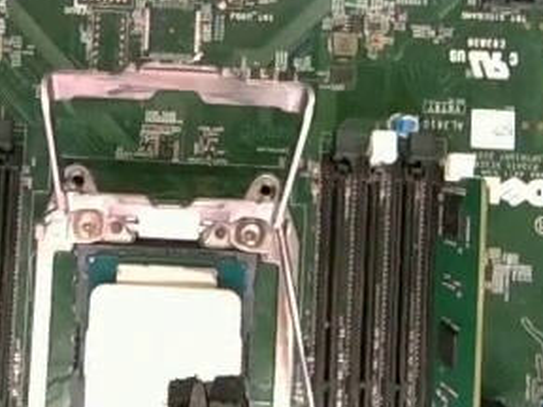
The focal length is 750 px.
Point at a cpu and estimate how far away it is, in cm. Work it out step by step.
Pixel: (161, 362)
Opposite edges: (86, 362), (241, 369)
Apparent span = √((241 - 86)² + (369 - 362)²) = 155 px
True span ≈ 4.3 cm
Depth = focal length · true span / apparent span = 750 · 4.3 / 155 = 20.8 cm
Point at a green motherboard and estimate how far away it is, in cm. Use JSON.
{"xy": [183, 16], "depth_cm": 22.3}
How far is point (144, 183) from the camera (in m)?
0.220
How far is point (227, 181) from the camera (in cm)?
22.0
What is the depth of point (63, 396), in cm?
21.4
